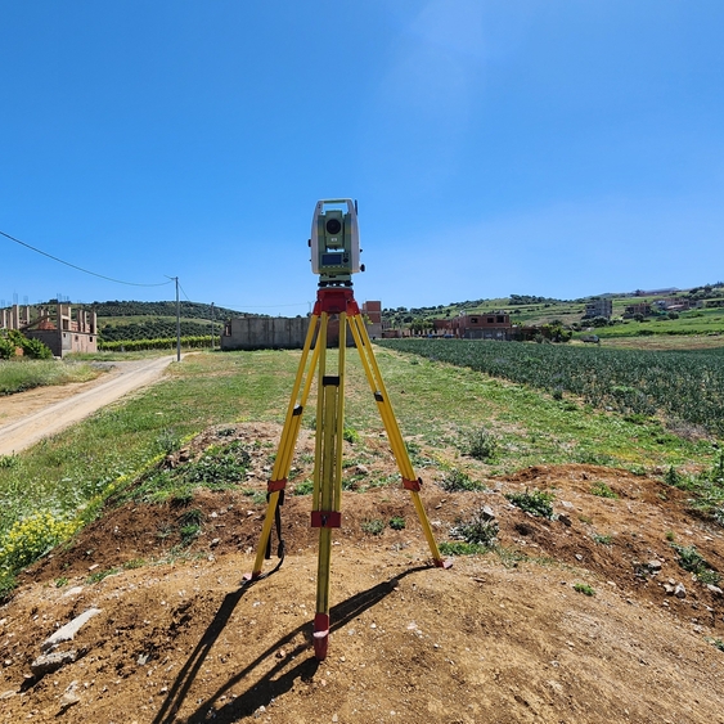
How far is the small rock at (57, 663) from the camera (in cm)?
347.1
